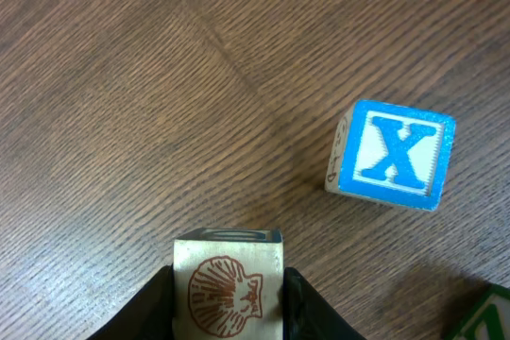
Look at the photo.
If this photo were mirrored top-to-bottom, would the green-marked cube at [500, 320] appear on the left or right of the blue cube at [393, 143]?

right

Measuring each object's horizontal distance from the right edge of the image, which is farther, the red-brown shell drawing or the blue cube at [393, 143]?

the red-brown shell drawing

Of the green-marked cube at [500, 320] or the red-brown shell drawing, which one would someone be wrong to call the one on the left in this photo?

the green-marked cube

